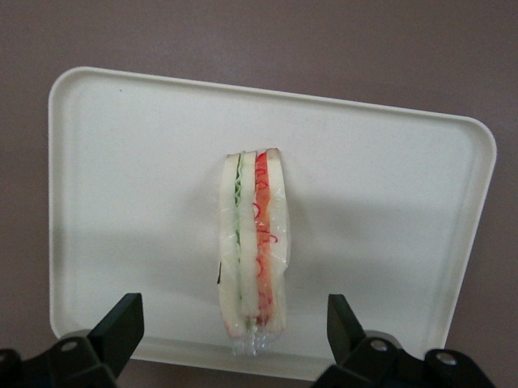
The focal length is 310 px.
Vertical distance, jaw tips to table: 126 millimeters.
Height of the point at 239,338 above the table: 94 millimeters.
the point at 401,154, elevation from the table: 0 millimeters.
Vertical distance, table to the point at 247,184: 38 millimeters.
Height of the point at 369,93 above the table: 0 millimeters.
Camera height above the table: 276 millimeters.
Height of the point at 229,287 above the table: 85 millimeters.
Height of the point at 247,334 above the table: 96 millimeters.
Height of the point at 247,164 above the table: 21 millimeters.
